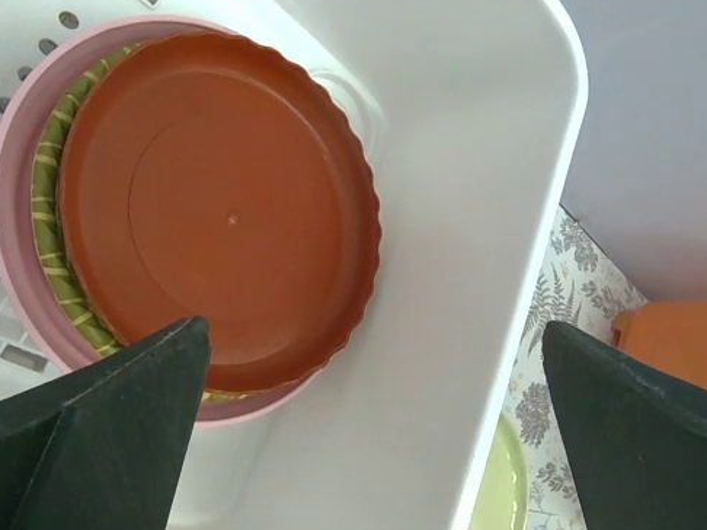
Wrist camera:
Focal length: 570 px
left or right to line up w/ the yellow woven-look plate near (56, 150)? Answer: Left.
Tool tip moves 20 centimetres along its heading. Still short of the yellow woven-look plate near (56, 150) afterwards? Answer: No.
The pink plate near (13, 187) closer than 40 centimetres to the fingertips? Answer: Yes.
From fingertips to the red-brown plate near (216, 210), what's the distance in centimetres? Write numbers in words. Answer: Fifteen centimetres.
